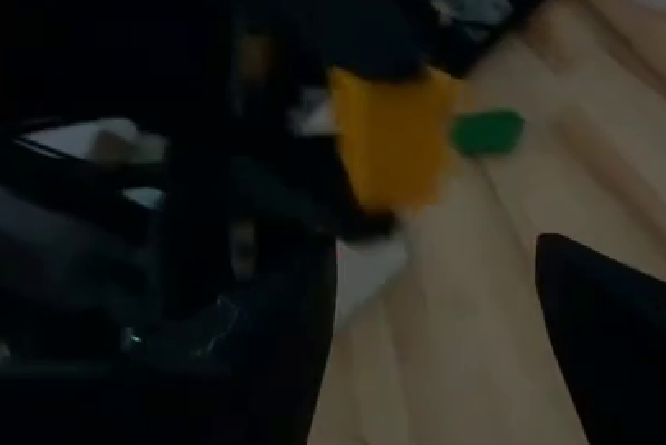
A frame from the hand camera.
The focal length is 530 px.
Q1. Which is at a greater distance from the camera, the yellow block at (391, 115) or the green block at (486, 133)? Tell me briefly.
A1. The green block, by depth.

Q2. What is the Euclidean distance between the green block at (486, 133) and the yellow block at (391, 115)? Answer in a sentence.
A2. It comes to 35.7 cm.

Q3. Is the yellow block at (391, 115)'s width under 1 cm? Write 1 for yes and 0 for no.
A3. 0

